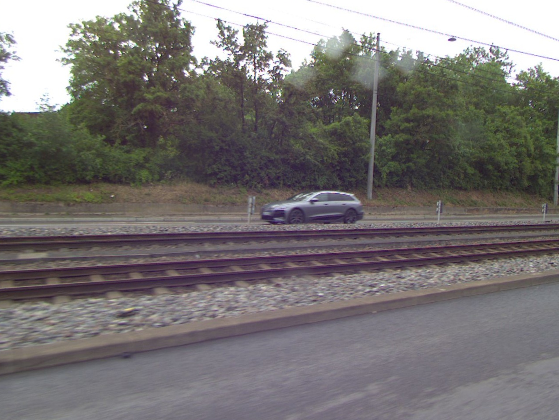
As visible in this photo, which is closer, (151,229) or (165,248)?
(165,248)

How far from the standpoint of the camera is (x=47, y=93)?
67.4ft

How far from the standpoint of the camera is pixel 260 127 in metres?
29.0

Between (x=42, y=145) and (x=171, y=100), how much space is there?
6.94m

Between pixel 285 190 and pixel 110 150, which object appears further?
pixel 285 190

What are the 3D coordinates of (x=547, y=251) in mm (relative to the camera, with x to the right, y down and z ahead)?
(7186, 1048, 11960)

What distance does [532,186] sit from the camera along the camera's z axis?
45.7 meters

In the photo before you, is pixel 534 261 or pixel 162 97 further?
pixel 162 97

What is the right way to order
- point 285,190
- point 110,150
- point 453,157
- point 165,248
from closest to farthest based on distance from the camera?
point 165,248
point 110,150
point 285,190
point 453,157

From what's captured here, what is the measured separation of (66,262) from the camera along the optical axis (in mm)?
7865

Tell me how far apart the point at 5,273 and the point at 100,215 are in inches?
506

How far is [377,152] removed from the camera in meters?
33.2

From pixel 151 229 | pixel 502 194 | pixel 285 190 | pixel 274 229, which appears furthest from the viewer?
pixel 502 194

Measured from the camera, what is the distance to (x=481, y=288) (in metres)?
7.24

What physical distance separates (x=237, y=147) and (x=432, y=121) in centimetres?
1887

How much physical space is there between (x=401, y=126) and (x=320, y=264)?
97.8 feet

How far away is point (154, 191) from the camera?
22995 millimetres

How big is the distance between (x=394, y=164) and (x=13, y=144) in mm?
25159

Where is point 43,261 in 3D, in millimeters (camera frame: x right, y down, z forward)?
(-4281, 902, 7808)

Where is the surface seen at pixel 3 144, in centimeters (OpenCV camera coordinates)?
(-1329, -300, 2047)

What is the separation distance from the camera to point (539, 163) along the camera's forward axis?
1711 inches

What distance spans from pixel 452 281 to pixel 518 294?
101 centimetres

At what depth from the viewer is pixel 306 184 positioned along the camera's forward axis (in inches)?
1154
